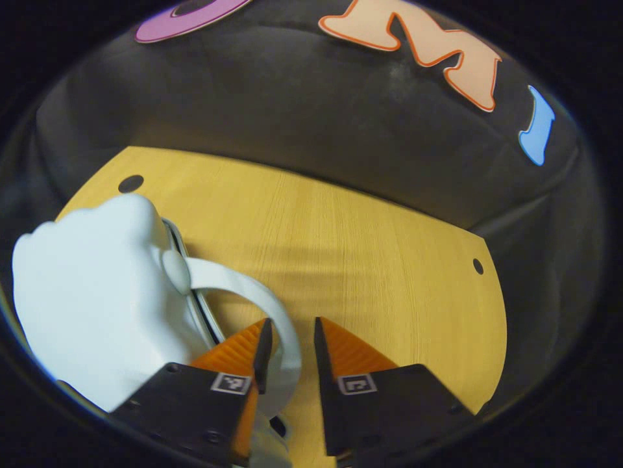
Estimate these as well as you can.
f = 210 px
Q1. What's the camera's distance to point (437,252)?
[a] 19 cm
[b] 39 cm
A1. b

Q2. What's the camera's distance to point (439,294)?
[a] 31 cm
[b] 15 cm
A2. a

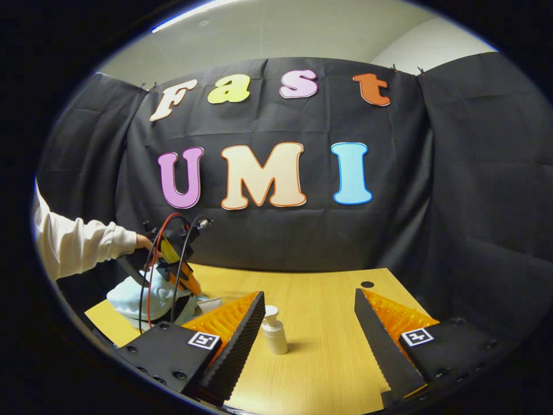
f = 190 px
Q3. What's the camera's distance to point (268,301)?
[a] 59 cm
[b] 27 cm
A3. a

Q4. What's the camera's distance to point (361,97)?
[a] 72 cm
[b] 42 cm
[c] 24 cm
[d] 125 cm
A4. a

